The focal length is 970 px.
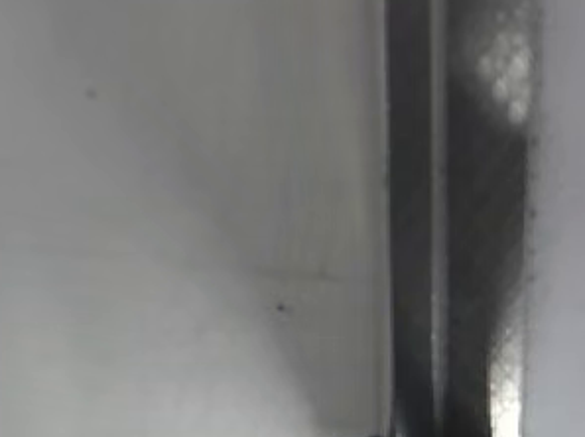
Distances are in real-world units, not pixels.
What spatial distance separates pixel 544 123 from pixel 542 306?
0.023 meters

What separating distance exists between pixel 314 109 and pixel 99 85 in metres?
0.023

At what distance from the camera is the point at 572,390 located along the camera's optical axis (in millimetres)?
121

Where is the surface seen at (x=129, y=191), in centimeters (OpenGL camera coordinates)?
(-1.9, 0.3, -11.3)

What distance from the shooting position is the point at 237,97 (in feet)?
0.358

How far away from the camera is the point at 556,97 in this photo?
0.352 ft

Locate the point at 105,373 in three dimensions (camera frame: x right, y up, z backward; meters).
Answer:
(-0.023, -0.019, -0.122)

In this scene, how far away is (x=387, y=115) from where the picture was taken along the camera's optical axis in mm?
109

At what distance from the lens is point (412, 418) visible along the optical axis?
12.2 centimetres

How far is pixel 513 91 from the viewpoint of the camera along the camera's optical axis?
0.352 ft

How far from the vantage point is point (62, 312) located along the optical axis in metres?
0.119

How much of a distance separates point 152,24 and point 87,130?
0.014 m

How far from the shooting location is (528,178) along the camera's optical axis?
111 mm

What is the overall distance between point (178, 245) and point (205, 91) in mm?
19

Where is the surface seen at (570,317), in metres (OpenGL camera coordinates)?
(0.034, -0.012, -0.117)

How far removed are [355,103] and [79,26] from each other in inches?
1.20

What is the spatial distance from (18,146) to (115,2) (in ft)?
0.065

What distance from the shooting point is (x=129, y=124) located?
111 mm
